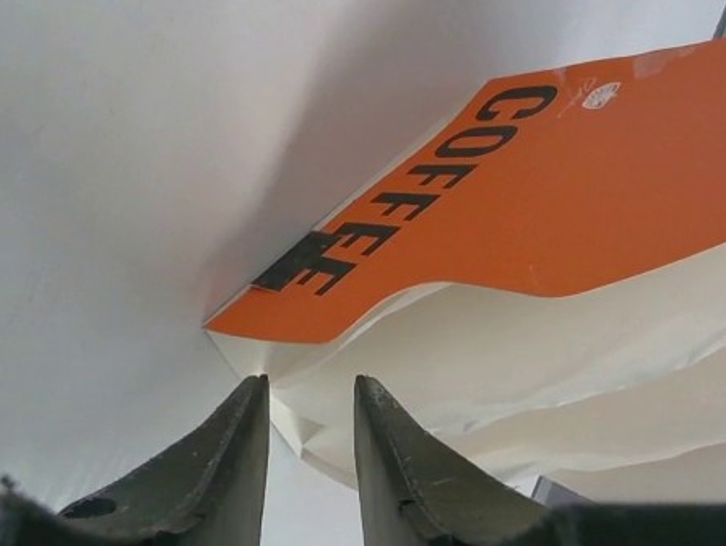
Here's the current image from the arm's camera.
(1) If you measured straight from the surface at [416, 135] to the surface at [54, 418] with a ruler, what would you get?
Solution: Straight line: 0.129 m.
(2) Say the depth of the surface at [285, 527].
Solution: 0.188 m, roughly.
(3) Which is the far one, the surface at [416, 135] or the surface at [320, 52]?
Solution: The surface at [416, 135] is deeper.
